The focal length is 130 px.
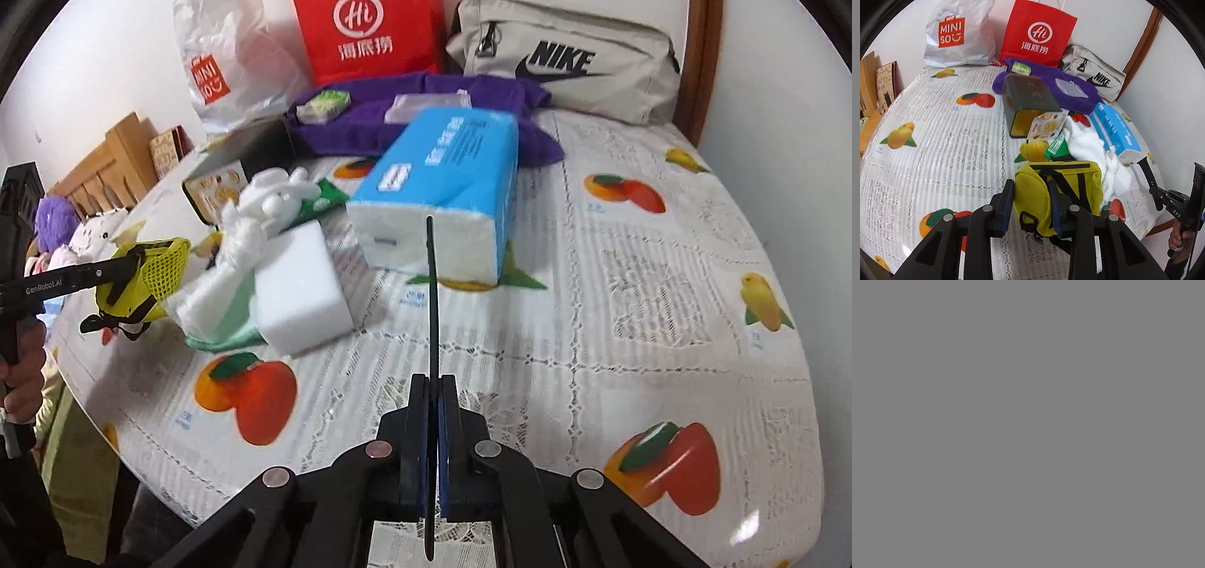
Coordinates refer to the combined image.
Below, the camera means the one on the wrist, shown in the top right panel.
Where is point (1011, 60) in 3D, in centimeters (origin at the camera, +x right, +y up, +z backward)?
(-6.2, 29.1, -35.9)

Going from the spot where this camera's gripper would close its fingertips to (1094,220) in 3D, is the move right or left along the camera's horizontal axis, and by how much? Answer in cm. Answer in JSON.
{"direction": "right", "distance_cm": 4.0}

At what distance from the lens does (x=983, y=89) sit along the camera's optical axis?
10.86 inches

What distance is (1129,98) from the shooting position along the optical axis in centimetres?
61.3

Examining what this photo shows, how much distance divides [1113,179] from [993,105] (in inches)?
10.14

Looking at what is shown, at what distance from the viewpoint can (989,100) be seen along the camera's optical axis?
0.841ft

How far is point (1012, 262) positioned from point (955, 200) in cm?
9.9

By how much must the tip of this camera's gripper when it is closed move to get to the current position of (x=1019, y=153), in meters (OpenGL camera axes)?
(-0.017, 0.029, -0.071)

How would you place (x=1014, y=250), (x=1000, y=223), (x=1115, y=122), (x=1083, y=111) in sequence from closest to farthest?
(x=1000, y=223)
(x=1014, y=250)
(x=1115, y=122)
(x=1083, y=111)

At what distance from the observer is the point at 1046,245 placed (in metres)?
0.13

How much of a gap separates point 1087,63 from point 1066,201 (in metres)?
0.55

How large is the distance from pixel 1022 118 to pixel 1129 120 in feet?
1.93

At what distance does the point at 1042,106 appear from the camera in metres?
0.18

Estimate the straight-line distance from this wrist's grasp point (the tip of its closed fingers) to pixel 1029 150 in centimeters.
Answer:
8.6

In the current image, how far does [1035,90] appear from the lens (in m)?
0.21

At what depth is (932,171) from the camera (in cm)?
14.0

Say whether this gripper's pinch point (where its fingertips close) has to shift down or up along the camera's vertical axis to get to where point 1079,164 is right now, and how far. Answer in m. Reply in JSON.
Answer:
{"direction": "up", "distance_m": 0.019}

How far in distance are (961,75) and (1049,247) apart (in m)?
0.42

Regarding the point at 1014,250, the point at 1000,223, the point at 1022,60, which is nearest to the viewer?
the point at 1000,223

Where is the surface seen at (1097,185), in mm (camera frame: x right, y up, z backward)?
(68, -36, -118)

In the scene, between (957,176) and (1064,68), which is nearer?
(957,176)

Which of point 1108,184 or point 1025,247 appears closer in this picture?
point 1025,247

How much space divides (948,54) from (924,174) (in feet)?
1.17

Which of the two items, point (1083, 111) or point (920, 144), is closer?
point (920, 144)

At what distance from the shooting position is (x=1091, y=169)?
129mm

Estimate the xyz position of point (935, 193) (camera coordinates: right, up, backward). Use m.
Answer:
(-0.117, -0.054, -0.126)

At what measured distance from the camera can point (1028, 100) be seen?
185mm
